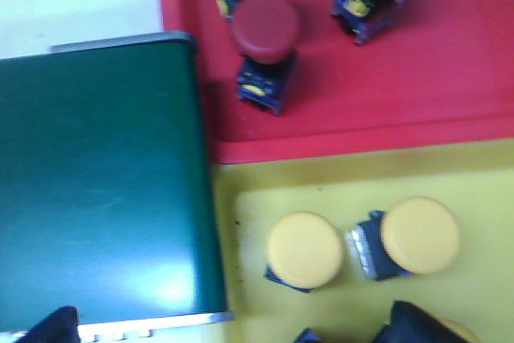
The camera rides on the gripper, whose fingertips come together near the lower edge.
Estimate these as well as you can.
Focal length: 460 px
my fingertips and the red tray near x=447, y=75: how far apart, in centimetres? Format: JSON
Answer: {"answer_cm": 28.1}
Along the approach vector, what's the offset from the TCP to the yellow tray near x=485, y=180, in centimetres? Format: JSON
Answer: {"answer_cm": 20.0}
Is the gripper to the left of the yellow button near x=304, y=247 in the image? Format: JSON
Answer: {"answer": true}
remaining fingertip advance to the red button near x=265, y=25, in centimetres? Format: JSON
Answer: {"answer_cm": 17.2}
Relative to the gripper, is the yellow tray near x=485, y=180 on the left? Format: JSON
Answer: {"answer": false}
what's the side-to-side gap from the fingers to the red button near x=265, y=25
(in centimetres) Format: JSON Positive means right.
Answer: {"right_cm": 1.3}
